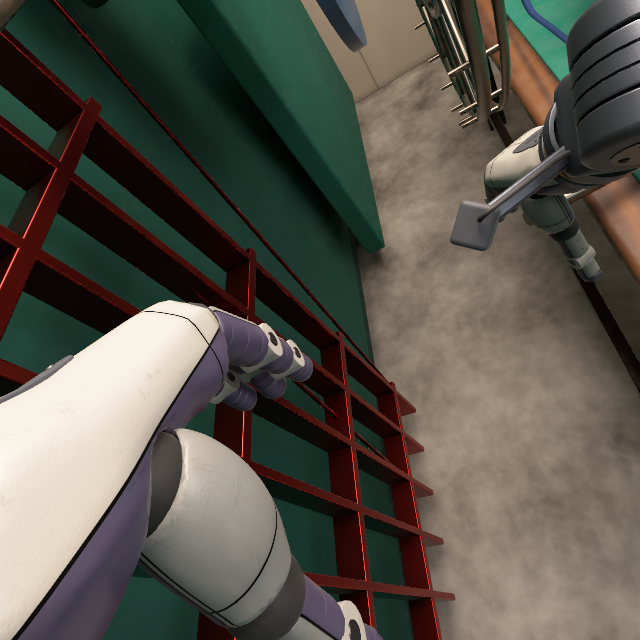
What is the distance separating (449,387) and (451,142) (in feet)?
3.977

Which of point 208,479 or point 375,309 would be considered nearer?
point 208,479

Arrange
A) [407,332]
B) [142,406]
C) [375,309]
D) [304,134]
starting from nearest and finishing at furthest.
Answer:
1. [142,406]
2. [304,134]
3. [407,332]
4. [375,309]

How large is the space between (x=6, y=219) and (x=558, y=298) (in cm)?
145.7

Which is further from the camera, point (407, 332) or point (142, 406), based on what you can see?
point (407, 332)

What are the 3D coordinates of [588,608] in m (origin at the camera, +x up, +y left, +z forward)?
(-0.673, -0.626, 1.036)

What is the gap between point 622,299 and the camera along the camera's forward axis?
52.31 inches

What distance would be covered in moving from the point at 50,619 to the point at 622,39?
0.274 m

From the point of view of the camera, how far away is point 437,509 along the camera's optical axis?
51.78 inches

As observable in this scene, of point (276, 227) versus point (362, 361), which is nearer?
point (362, 361)

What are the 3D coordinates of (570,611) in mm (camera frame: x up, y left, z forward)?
(-689, -592, 1050)

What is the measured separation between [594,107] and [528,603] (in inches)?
49.41

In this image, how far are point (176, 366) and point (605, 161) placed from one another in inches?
9.34

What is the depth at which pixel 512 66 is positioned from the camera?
100.2 centimetres

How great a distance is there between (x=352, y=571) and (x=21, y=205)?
772 millimetres

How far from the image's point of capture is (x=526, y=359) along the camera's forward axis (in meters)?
1.392

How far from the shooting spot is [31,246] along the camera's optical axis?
17.68 inches

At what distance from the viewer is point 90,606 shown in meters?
0.069

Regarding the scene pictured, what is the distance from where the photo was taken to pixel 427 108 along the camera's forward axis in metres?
2.283

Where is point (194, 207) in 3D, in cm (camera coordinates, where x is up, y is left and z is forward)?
(18.6, 20.8, 73.6)

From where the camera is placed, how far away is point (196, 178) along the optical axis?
104.9 centimetres

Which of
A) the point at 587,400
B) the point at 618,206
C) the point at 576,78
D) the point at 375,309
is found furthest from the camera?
the point at 375,309

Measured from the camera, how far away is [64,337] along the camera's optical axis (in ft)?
1.974
